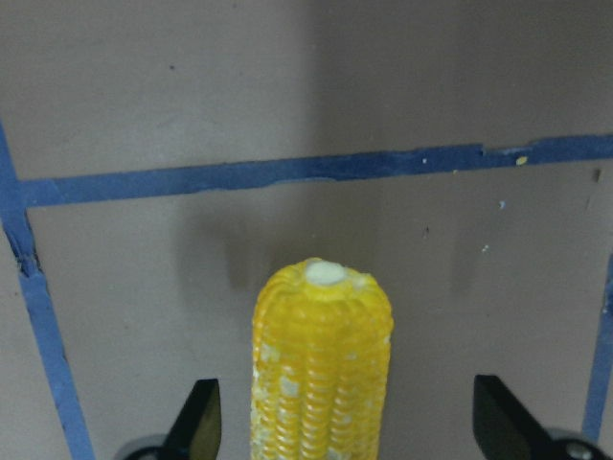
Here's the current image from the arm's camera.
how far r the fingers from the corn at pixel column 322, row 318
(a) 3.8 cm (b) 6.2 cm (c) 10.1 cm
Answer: (a)
